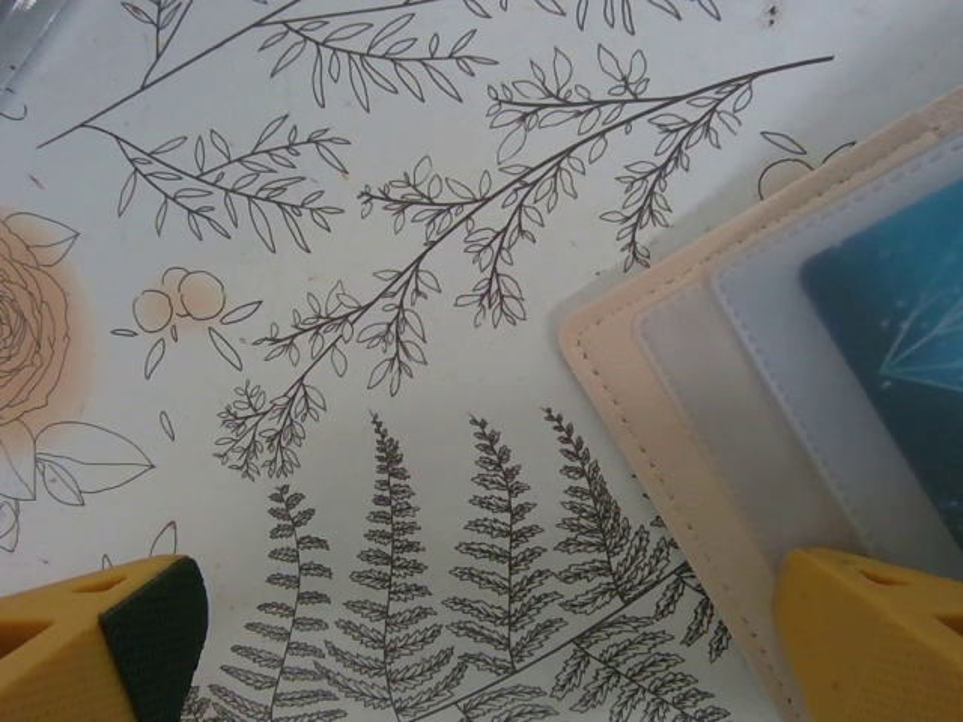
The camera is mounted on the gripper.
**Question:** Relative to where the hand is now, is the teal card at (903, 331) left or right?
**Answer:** right

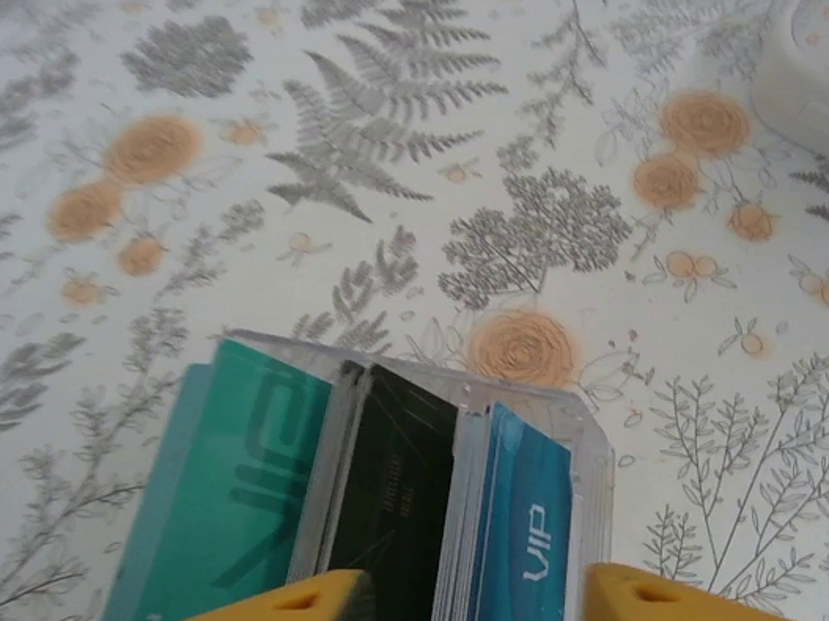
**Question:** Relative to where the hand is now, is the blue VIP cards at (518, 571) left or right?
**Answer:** right

